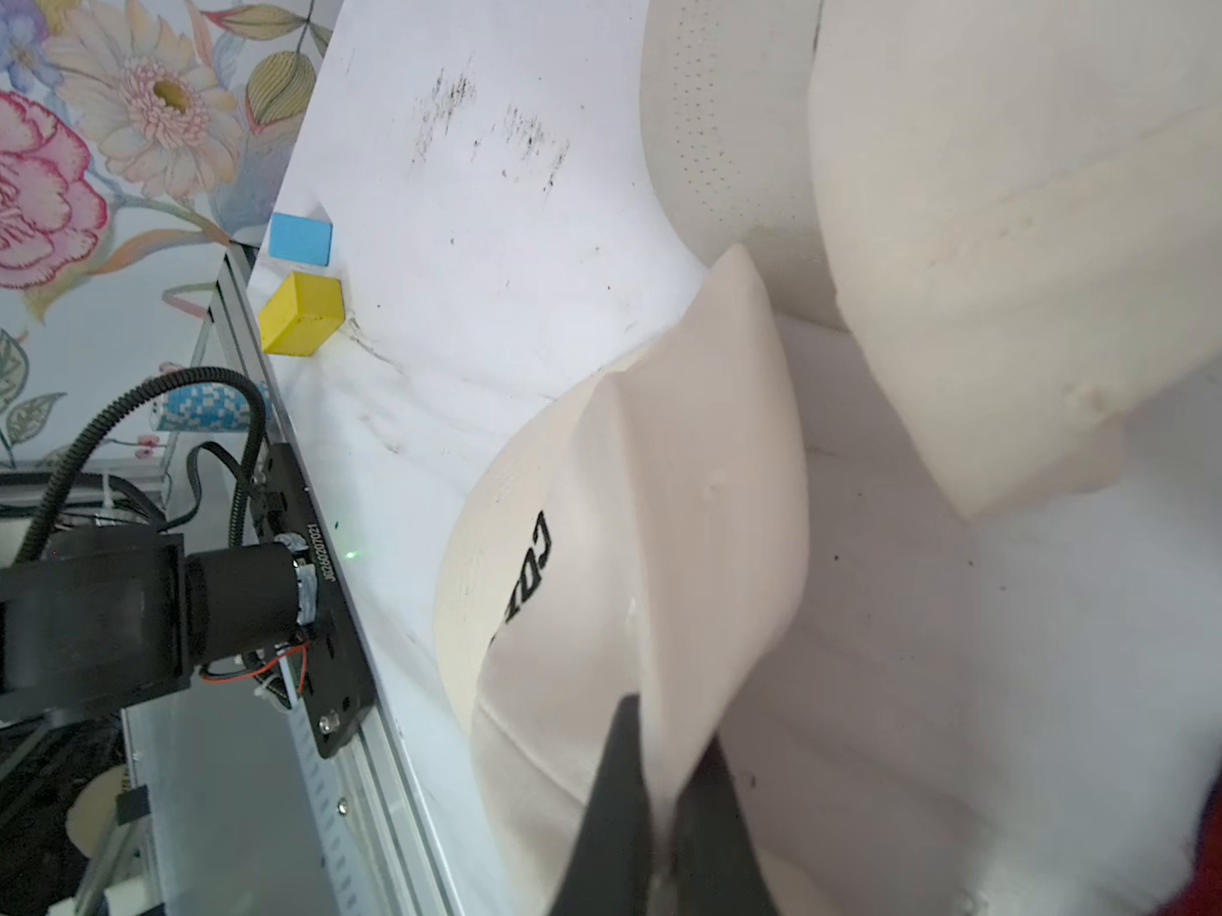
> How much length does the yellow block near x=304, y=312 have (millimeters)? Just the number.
64
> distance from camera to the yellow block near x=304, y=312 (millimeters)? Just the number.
367
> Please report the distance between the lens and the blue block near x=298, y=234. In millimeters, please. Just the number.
400
